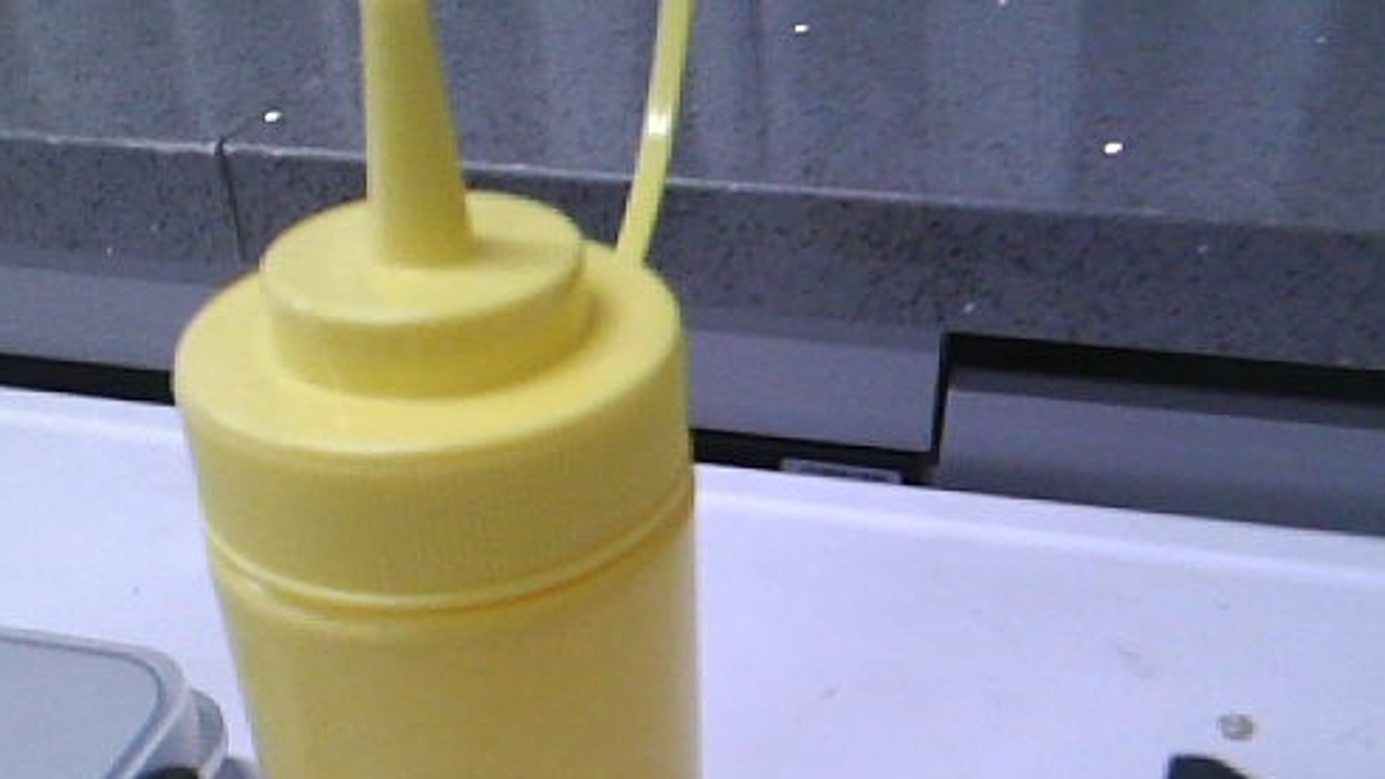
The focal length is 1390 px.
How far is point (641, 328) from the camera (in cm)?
16.6
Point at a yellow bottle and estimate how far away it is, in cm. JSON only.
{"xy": [435, 407], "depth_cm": 14.9}
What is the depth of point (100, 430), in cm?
47.5
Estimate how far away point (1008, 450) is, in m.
0.429
